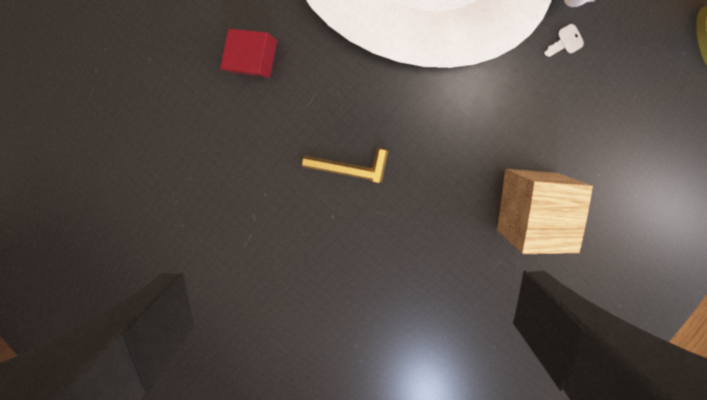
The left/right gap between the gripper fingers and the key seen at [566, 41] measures 19.0 cm to the right.
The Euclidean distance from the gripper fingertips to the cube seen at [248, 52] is 21.2 cm.
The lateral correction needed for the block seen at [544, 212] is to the right.
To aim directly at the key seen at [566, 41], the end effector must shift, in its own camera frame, up.
